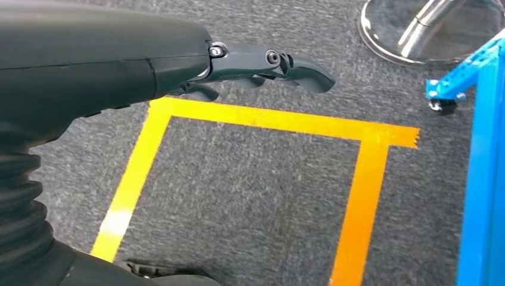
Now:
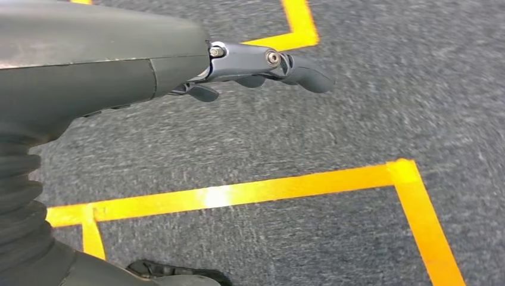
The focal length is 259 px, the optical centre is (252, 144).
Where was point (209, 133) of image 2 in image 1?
[230, 138]
